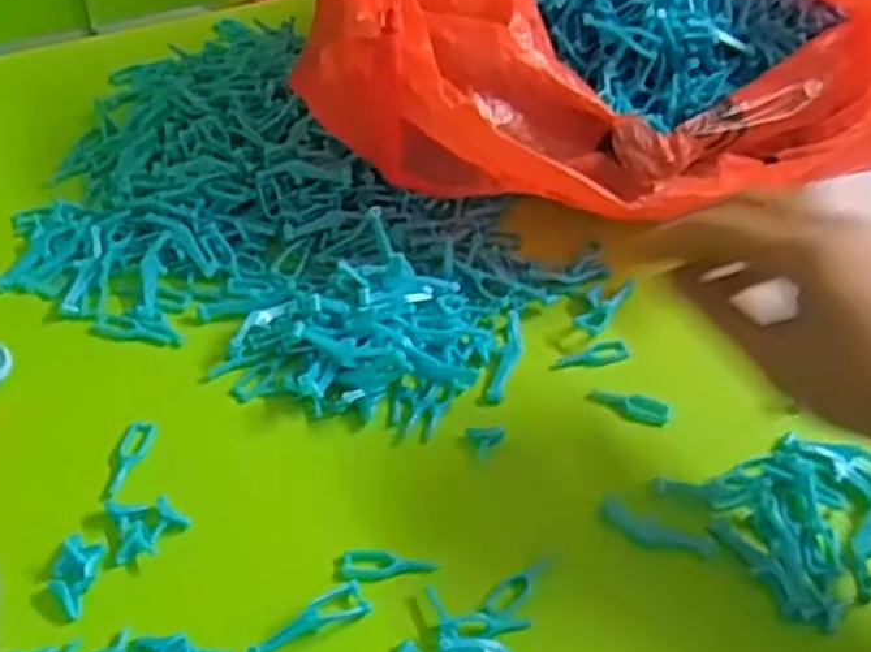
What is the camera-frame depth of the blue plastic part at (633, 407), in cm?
46.0
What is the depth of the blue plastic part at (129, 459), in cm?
41.8
